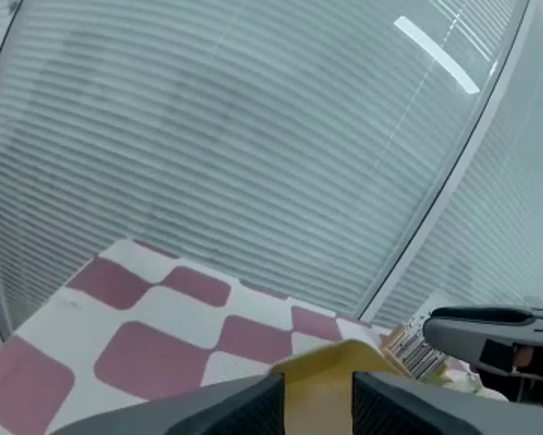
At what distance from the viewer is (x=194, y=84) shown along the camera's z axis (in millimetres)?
380

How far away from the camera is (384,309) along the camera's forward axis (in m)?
0.500

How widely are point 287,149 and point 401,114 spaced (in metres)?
0.236

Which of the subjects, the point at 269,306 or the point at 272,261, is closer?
the point at 269,306

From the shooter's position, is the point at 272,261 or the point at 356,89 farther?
the point at 272,261

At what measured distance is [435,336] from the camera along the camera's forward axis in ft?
0.448

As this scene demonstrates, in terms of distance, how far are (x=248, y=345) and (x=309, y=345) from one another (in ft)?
0.271

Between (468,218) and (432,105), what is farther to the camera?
(468,218)

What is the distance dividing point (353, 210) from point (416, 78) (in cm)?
30.3

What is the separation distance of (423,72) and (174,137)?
48.9cm

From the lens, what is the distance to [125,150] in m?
0.405

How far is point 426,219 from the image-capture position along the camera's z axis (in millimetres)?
422

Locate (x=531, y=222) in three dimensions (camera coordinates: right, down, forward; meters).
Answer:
(0.804, -0.027, 0.430)

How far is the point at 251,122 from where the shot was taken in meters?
0.400

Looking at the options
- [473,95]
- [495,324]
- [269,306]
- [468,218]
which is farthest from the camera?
[468,218]

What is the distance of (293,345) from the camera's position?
0.782 ft

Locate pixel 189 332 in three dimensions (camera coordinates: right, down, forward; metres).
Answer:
(-0.085, 0.109, 0.205)

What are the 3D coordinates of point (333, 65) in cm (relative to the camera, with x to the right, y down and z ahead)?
(9.9, -27.9, 37.2)

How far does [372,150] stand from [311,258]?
25.6 centimetres

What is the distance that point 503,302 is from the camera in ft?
1.662

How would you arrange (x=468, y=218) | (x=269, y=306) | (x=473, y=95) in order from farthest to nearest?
(x=468, y=218) → (x=473, y=95) → (x=269, y=306)

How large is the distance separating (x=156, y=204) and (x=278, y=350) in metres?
0.354

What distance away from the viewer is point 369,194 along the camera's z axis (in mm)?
434
